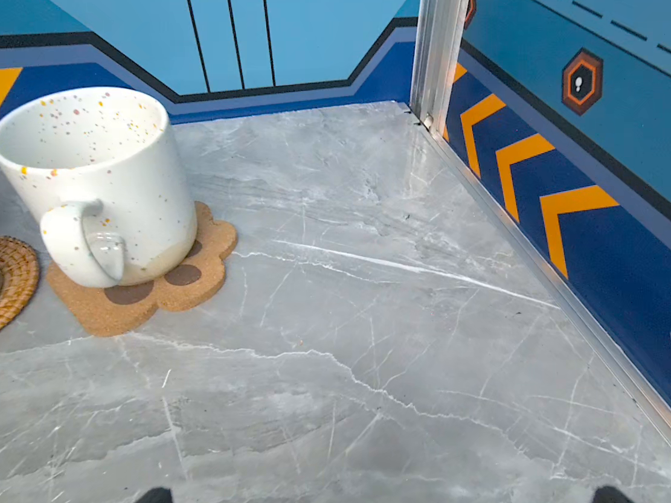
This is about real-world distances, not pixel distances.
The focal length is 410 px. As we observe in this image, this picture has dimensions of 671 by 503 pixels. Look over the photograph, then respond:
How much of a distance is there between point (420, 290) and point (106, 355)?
21.3 centimetres

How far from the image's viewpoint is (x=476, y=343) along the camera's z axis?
0.893ft

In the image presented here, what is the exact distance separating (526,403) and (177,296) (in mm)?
243

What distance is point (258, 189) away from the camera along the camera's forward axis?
1.286ft

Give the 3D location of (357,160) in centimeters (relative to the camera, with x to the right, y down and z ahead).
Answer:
(2.6, -8.7, 42.7)

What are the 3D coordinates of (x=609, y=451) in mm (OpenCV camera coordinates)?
(164, 112, 218)

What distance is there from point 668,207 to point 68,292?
423 millimetres

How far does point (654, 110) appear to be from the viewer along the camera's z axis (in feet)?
0.873

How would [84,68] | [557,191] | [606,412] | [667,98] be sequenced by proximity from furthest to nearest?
[84,68] → [557,191] → [667,98] → [606,412]

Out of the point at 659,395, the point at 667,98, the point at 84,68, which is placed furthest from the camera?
the point at 84,68

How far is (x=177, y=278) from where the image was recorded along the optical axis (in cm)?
30.8

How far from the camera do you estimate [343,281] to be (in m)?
0.313

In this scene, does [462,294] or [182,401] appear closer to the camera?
[182,401]

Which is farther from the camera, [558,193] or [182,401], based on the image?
[558,193]

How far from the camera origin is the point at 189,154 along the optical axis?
0.431m

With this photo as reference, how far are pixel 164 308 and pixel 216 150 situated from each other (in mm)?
192

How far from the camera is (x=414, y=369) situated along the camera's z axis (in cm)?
26.0

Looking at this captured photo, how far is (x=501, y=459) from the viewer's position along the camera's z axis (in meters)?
0.218

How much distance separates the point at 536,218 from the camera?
0.402 meters

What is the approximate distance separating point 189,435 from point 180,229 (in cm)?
12.5

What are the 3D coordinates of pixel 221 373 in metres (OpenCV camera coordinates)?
(-0.069, 0.072, 0.263)

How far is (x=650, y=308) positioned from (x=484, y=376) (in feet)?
0.519
